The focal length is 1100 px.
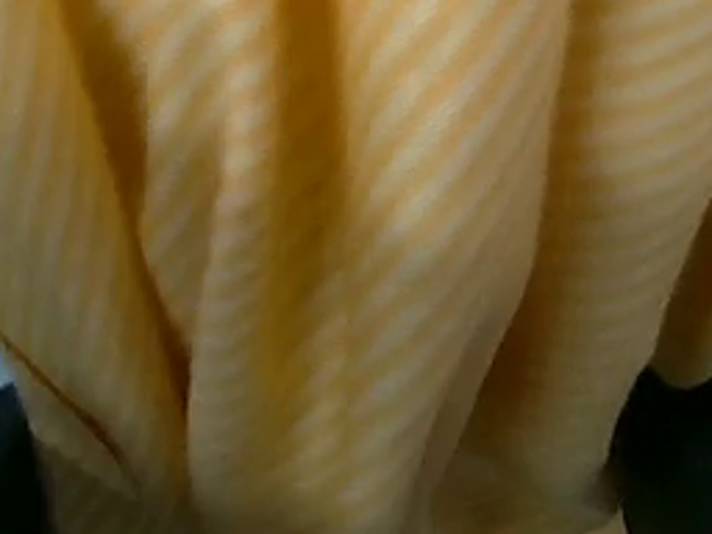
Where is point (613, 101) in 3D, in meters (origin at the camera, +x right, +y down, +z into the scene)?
(0.021, -0.013, 0.088)

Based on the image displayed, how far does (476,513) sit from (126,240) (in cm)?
5.0

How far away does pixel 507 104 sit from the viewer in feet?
0.27

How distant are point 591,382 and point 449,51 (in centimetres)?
3.9

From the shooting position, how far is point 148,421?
100 millimetres

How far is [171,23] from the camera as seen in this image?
0.276 feet

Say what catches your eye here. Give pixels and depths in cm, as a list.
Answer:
- yellow pillowcase [399,107]: 8.2 cm

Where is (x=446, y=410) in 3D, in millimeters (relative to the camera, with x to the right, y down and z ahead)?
(8, 13, 98)

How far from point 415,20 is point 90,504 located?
0.06m

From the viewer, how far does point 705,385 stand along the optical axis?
0.12m

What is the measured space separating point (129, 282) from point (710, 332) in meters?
0.05

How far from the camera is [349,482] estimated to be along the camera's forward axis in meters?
0.10

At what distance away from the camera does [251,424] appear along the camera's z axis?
0.317ft

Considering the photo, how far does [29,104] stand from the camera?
0.09 m

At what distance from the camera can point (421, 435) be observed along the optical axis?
96 millimetres
